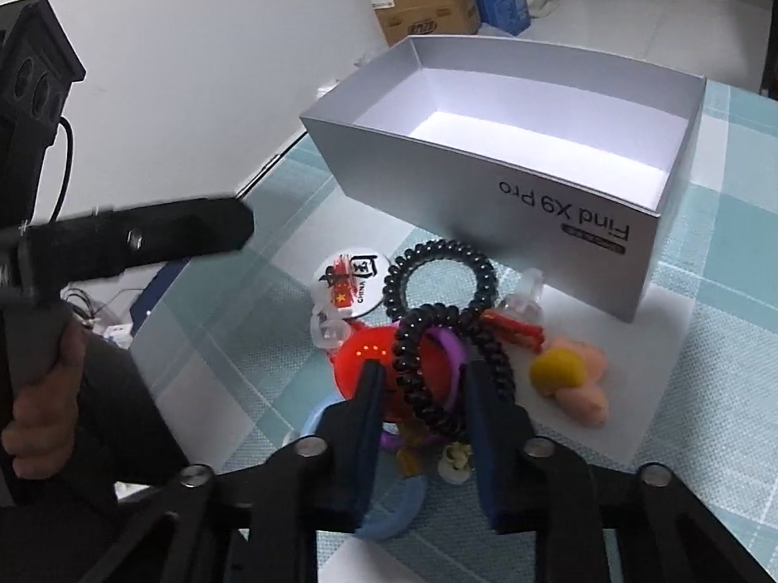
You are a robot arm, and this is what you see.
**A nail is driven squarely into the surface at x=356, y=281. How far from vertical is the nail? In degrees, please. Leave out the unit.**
8

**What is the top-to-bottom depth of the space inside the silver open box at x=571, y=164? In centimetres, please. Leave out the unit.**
6

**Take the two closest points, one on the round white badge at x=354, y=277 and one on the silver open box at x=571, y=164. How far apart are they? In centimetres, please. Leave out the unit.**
2

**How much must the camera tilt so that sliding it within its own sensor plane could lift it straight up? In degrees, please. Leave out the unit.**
51

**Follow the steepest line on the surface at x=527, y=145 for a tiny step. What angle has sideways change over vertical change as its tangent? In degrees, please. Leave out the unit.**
88

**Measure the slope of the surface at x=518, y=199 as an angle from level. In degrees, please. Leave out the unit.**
89

